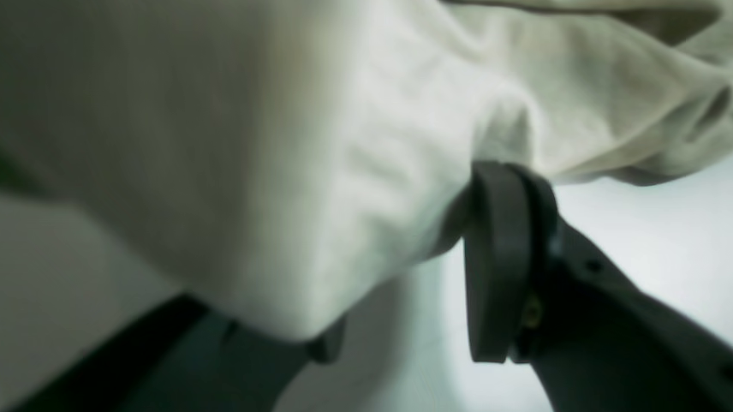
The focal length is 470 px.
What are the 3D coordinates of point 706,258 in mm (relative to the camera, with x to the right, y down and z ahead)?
(104, 16, 131)

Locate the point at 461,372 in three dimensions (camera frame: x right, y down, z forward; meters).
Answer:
(0.025, 0.043, 0.116)

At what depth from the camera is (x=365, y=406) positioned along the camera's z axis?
113mm

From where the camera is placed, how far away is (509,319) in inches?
3.29

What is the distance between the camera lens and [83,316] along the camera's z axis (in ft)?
0.393

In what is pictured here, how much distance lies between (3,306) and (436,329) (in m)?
0.105

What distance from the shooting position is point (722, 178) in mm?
139

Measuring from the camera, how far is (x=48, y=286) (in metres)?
0.122

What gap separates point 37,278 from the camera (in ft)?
0.403

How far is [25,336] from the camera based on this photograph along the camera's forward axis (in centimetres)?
11.8

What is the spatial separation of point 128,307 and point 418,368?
73 mm

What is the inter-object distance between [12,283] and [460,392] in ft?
0.371

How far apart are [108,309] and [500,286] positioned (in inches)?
3.76

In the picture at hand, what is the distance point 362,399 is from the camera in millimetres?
113

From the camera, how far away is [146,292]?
12.2cm

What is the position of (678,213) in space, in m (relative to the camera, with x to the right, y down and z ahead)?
(0.098, 0.002, 0.135)
